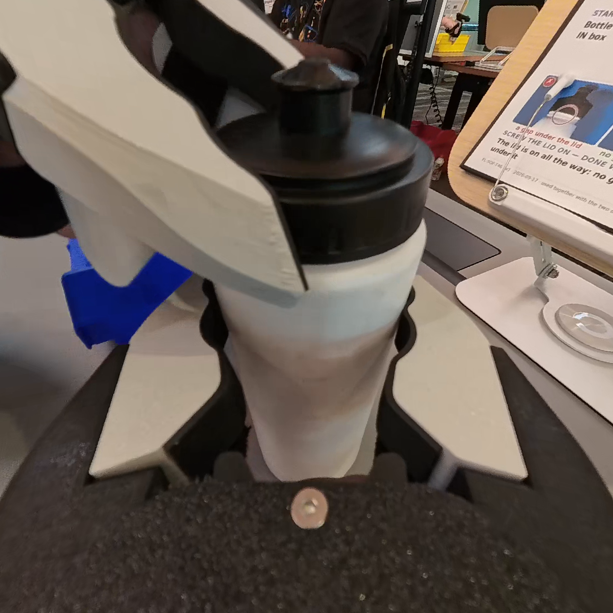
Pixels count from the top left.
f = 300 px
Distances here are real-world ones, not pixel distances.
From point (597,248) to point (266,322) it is 218 mm.
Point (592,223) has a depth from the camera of 196 mm.
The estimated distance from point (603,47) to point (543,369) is 248 mm.
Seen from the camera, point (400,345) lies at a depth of 104 mm.
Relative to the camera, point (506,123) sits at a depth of 241 mm.
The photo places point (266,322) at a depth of 88 mm.
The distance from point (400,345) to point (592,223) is 195 mm.
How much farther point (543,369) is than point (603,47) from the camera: 73 mm.
